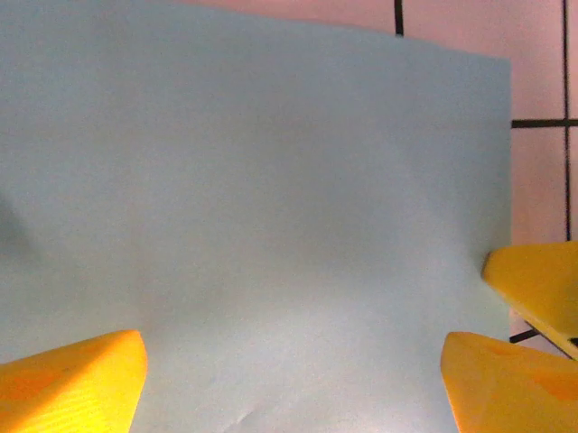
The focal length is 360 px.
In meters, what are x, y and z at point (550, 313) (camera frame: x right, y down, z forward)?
(0.087, 0.031, 0.117)

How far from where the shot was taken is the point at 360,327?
13.3cm

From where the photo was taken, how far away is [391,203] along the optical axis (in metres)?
0.14

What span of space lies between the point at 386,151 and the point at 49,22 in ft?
0.36

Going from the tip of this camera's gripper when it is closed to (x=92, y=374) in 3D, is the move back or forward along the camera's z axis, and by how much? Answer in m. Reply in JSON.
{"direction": "back", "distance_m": 0.023}

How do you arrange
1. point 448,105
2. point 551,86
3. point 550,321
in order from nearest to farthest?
1. point 550,321
2. point 448,105
3. point 551,86

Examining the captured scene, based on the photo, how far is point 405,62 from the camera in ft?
0.44

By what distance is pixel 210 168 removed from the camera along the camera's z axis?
0.11 m

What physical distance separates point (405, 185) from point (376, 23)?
0.06 meters

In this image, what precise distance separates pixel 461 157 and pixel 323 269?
0.08 meters

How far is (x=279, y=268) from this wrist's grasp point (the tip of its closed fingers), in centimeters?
3.1

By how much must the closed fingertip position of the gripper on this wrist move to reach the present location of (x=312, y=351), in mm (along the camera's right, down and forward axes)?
(7, 13, 32)

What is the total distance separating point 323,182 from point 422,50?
6.8 centimetres

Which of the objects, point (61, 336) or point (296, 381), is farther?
point (296, 381)

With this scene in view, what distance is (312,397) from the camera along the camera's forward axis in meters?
0.13

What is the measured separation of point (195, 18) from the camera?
105 millimetres

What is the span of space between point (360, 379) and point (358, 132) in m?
0.09

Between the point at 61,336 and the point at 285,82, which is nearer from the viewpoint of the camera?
the point at 61,336

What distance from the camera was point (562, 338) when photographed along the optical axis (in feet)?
0.38

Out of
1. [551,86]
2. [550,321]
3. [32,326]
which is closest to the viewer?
[32,326]

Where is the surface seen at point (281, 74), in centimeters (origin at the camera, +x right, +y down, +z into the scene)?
(-0.2, -4.7, 11.6)

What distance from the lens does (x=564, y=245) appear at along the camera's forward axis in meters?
0.12

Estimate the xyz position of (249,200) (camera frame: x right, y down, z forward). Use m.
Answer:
(-0.012, -0.006, 0.114)

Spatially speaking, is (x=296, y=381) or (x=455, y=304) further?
(x=455, y=304)

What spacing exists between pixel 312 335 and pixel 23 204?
95 mm

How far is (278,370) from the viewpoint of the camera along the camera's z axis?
0.12 metres

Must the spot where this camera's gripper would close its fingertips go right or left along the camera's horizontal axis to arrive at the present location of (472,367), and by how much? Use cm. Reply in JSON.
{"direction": "right", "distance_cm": 4.0}
